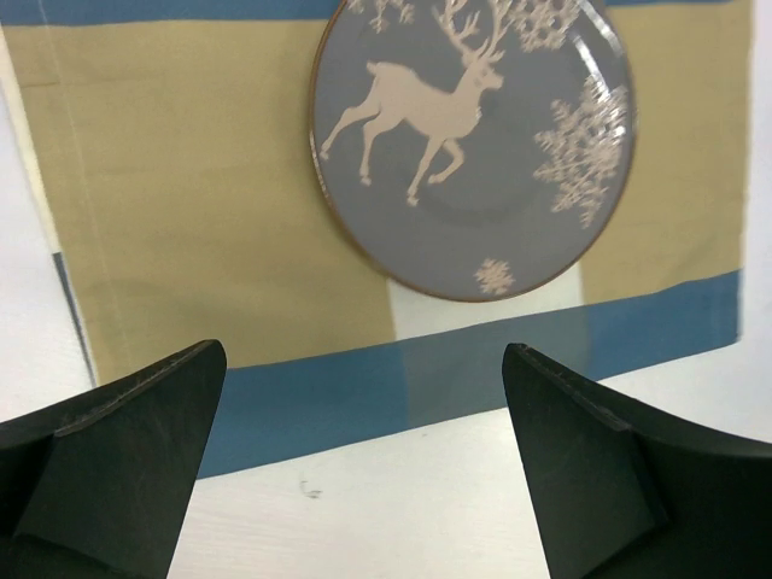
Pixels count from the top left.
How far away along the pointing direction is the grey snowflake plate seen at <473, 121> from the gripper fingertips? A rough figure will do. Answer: approx. 19 cm
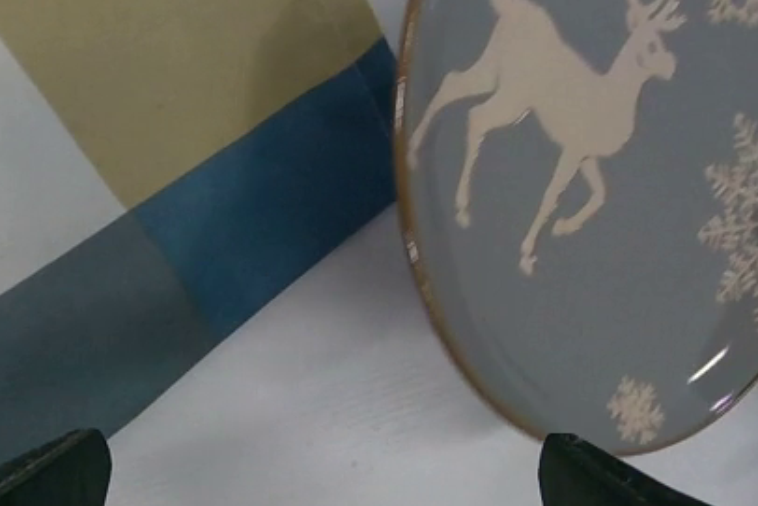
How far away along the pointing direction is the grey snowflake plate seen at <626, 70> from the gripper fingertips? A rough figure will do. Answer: approx. 14 cm
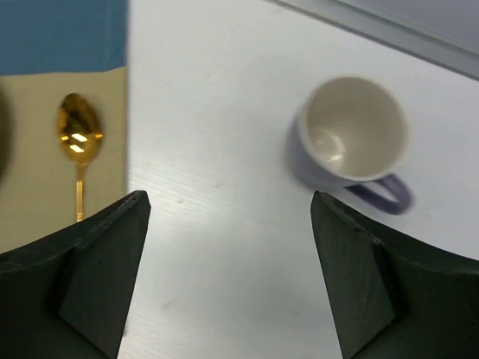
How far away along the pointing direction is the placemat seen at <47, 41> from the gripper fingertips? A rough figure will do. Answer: approx. 24 cm
